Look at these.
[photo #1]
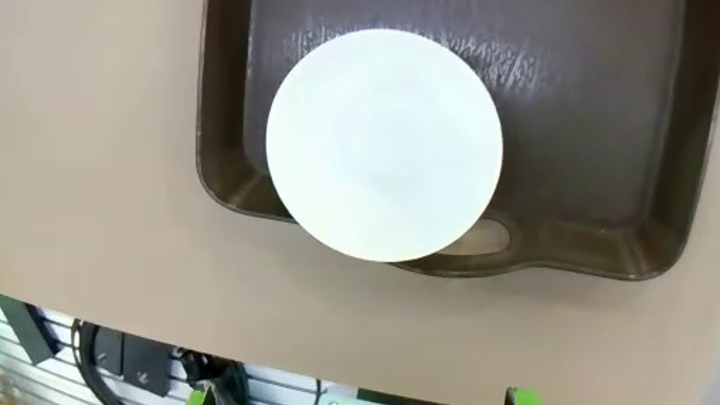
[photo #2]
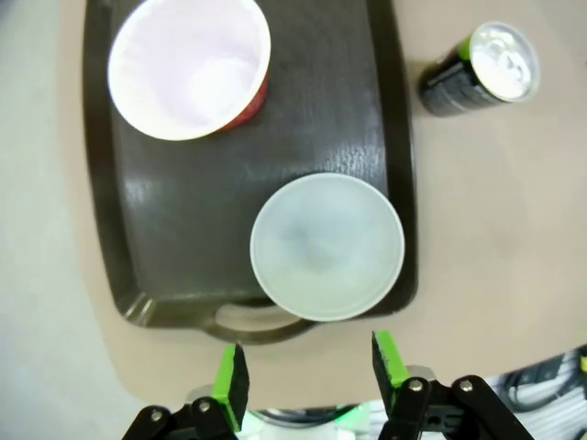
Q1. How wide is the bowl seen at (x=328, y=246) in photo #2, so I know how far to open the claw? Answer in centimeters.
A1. I'd say 11.3 cm.

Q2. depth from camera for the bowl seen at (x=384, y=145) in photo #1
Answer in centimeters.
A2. Close to 23.7 cm.

